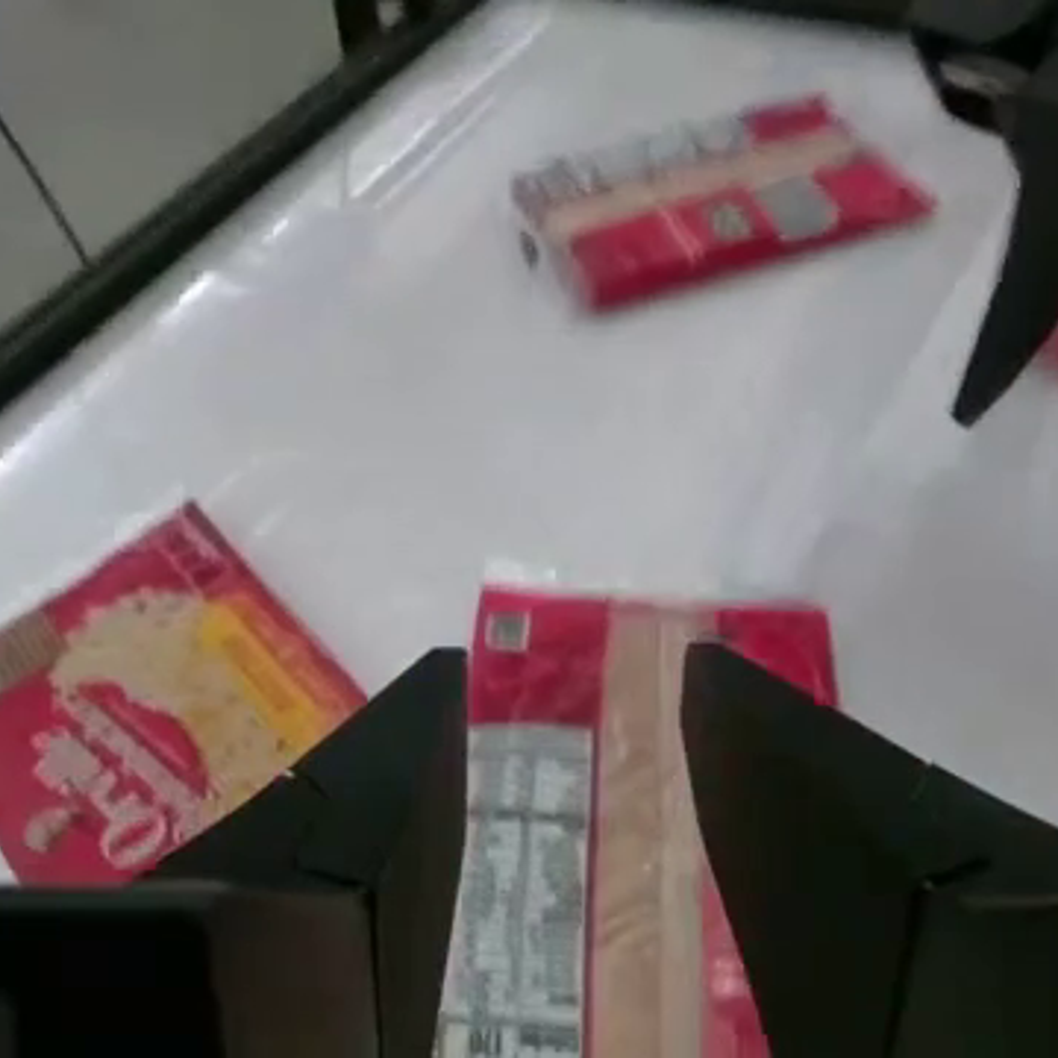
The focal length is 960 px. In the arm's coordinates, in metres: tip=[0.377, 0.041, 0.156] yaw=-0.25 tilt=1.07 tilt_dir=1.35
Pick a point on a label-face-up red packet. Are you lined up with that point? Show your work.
Label-face-up red packet: pixel (592, 965)
Spot straight below the gripper: (579, 1031)
Offset right in the picture ≈ 0.004 m
Offset up in the picture ≈ 0.013 m
Picture right, in the arm's axes = (cos(yaw), sin(yaw)) = (cos(-0.25), sin(-0.25)) = (0.969, -0.247)
Picture up, in the arm's axes = (-sin(yaw), cos(yaw)) = (0.247, 0.969)
Move = offset right × picture right + offset up × picture up = 0.004 × (0.969, -0.247) + 0.013 × (0.247, 0.969) = (0.007, 0.012) m
Target = tip + move = (0.377, 0.041) + (0.007, 0.012) = (0.384, 0.053) m
Length of the move = √(0.007² + 0.012²) = 0.014 m
Lined up (within 0.02 m)? 0.014 < 0.02, so yes
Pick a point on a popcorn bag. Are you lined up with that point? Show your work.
Popcorn bag: pixel (121, 715)
Spot straight below the gripper: (579, 1031)
Offset right in the picture ≈ -0.128 m
Offset up in the picture ≈ 0.086 m
Picture right, in the arm's axes = (cos(yaw), sin(yaw)) = (cos(-0.25), sin(-0.25)) = (0.969, -0.247)
Picture up, in the arm's axes = (-sin(yaw), cos(yaw)) = (0.247, 0.969)
Move = offset right × picture right + offset up × picture up = -0.128 × (0.969, -0.247) + 0.086 × (0.247, 0.969) = (-0.103, 0.115) m
Target = tip + move = (0.377, 0.041) + (-0.103, 0.115) = (0.274, 0.156) m
Length of the move = √((-0.103)² + 0.115²) = 0.154 m
Lined up (within 0.02 m)? 0.154 ≥ 0.02, so no
